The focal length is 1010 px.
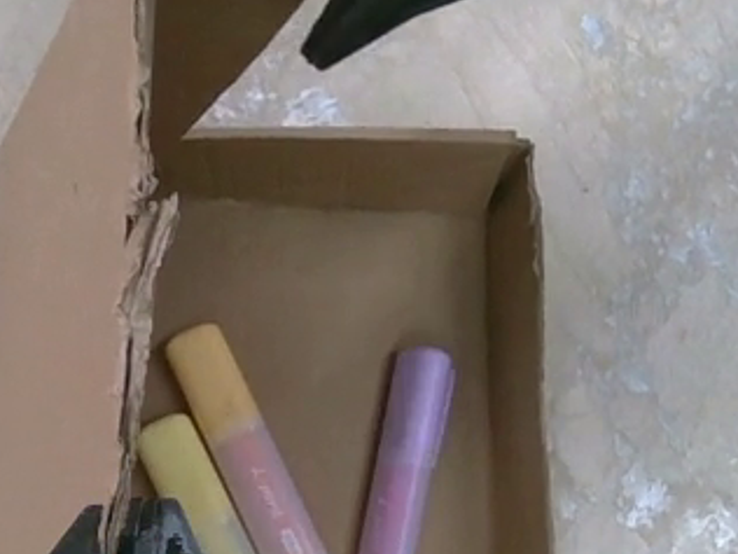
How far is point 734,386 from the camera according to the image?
420 mm

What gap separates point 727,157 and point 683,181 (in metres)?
0.021

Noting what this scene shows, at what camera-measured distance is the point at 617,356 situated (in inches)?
16.51

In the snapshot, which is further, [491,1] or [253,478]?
[491,1]

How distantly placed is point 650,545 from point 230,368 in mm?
174

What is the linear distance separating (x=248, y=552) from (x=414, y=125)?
19.1 centimetres

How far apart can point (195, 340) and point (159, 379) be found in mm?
26

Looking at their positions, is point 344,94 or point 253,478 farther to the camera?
point 344,94

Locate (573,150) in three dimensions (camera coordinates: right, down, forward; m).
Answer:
(0.081, -0.051, 0.441)

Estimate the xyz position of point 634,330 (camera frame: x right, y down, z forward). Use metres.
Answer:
(0.102, 0.022, 0.423)

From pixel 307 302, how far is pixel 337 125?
0.263 ft

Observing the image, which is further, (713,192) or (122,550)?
(713,192)

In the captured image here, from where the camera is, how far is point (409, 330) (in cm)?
41.1

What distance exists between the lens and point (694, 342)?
1.389 ft

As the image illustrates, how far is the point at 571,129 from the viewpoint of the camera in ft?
1.455

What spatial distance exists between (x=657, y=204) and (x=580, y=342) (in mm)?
67

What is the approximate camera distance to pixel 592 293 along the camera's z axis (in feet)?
1.396

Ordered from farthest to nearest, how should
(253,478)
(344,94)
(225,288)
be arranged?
(344,94) > (225,288) > (253,478)

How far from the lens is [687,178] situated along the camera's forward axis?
1.449 ft

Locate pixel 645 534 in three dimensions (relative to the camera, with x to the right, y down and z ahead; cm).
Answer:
(10.4, 9.9, 40.2)

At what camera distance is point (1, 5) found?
1.445 ft

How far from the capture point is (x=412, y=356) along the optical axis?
39.5 cm

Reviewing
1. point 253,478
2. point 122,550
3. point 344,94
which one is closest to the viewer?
point 122,550
